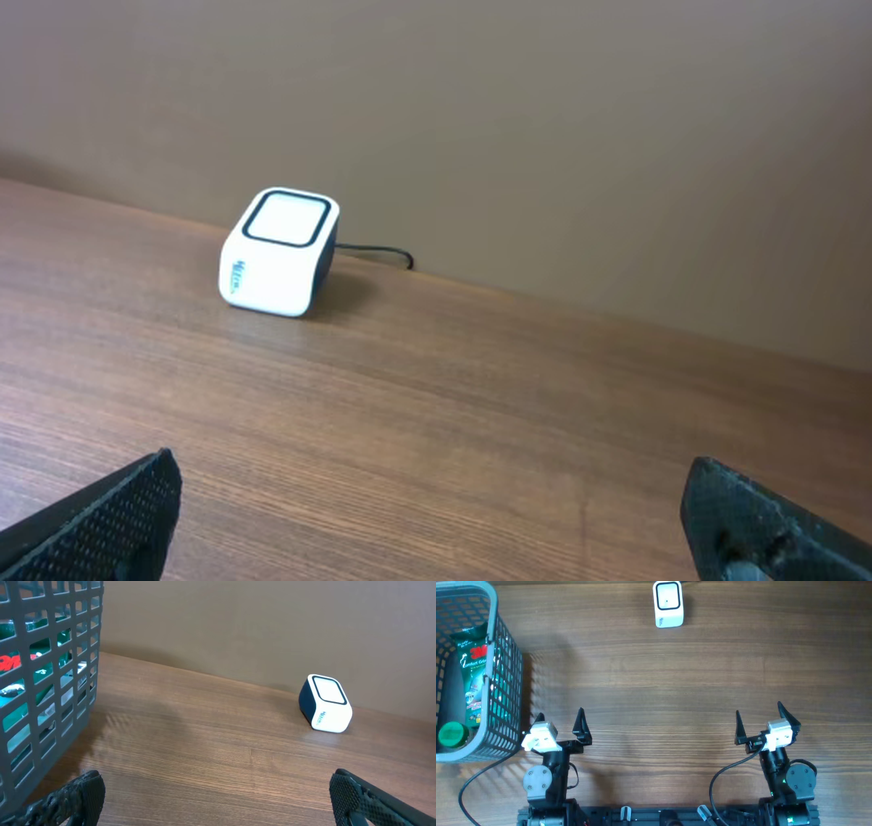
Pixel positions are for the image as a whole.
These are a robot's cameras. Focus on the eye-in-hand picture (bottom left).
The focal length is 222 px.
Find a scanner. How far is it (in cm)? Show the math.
Pixel: (325, 704)
Opposite edges: (298, 698), (351, 709)
Apparent size = √((351 − 298)² + (709 − 698)²) = 54 px
Actual size ≈ 12.1 cm
Depth = focal length × actual size / apparent size = 222 × 12.1 / 54 = 49.7 cm
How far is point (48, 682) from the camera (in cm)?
20.2
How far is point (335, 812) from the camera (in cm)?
8.9
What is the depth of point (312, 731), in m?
0.484
